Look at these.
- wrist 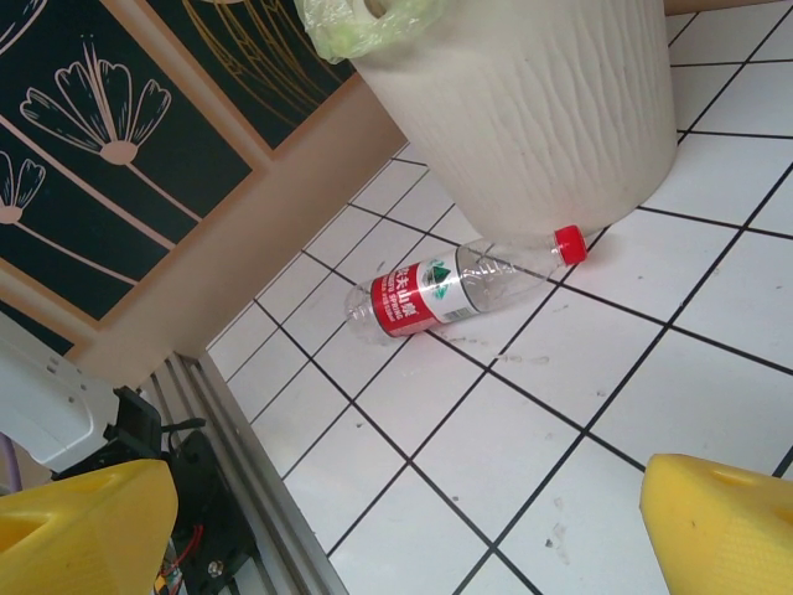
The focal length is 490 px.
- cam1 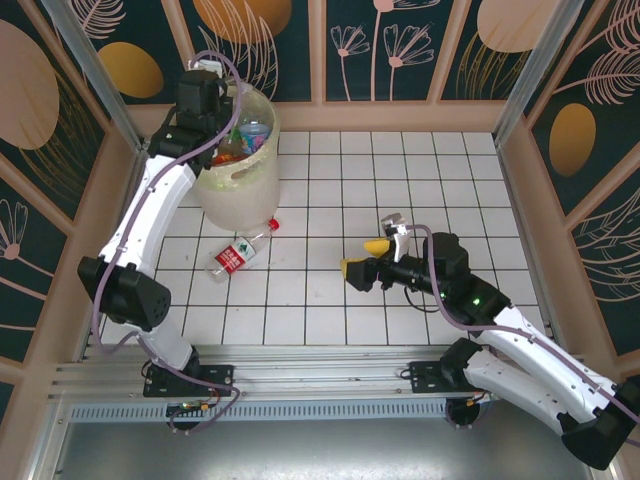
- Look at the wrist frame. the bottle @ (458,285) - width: 2.5 in.
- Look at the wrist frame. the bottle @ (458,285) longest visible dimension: 8.8 in.
